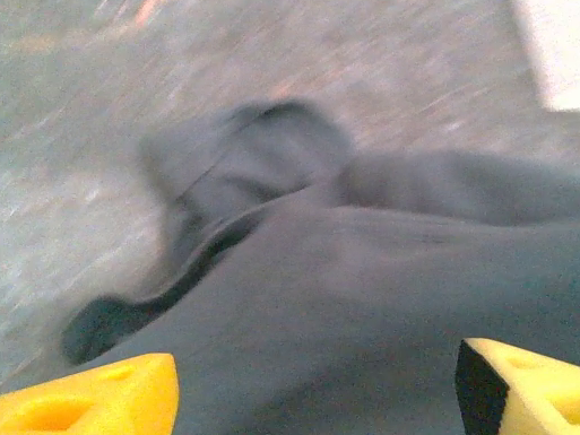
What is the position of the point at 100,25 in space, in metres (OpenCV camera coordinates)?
(-0.127, -0.129, 0.296)

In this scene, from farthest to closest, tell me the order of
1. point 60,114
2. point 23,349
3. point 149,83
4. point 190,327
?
point 149,83
point 60,114
point 23,349
point 190,327

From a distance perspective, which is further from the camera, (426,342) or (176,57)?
(176,57)

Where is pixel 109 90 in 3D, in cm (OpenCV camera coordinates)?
(-11.8, -8.3, 29.1)

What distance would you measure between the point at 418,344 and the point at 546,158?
0.483 metres

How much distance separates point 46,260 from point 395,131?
0.299 meters

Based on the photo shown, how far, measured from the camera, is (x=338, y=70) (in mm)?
390

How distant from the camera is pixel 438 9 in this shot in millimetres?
480

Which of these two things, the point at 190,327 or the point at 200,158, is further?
the point at 200,158

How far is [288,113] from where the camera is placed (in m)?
0.350

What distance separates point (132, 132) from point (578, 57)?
496mm

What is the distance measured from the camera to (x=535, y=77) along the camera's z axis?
55.1 centimetres

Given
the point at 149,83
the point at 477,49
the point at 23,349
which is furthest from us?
the point at 477,49

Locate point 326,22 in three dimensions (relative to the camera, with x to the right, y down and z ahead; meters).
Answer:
(0.033, -0.178, 0.395)

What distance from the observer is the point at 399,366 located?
14.4 centimetres

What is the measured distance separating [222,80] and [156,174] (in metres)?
0.091

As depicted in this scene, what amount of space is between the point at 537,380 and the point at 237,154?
0.269 metres

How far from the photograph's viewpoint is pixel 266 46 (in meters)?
0.357

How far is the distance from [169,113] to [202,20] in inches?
3.30

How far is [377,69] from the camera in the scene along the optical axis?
414 mm

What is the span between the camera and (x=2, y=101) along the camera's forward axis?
0.854ft

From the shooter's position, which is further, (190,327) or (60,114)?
(60,114)

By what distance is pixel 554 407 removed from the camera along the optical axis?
6.4 centimetres
